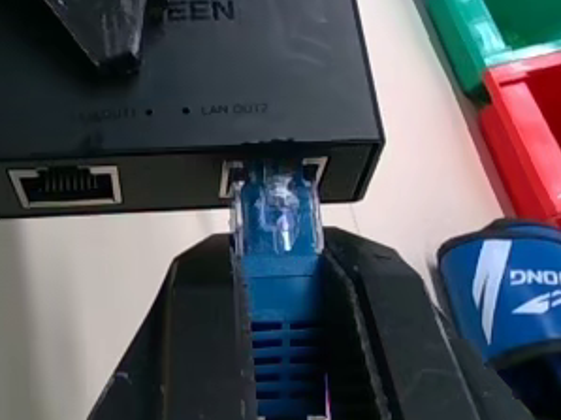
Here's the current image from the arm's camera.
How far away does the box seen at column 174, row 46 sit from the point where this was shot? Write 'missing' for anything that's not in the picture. 0.105 meters
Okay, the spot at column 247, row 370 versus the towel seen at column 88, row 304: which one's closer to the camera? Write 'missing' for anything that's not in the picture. missing
